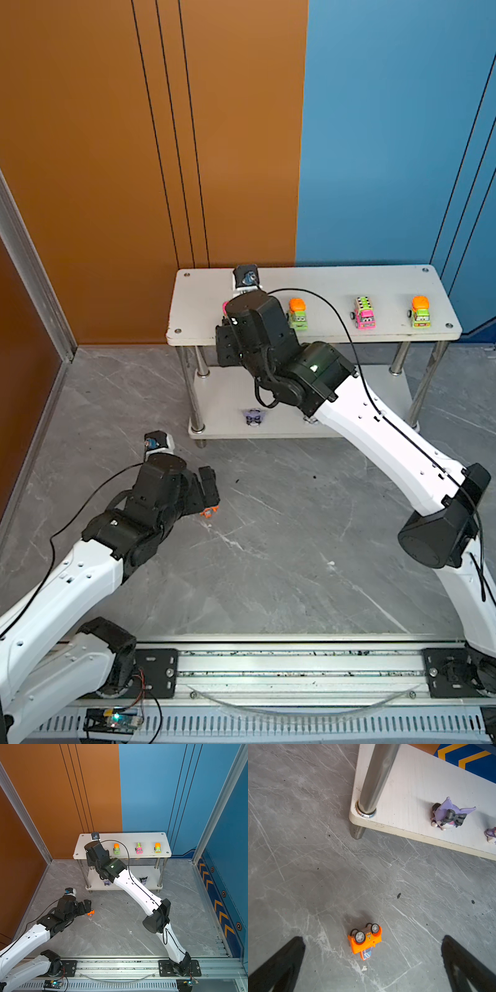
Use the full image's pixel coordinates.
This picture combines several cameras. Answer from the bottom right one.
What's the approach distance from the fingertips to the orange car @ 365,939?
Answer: The orange car @ 365,939 lies ahead of the gripper tips, along the gripper axis, by 5.7 centimetres.
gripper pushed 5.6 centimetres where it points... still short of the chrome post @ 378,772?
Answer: Yes.
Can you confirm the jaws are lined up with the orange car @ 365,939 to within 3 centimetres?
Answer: No.
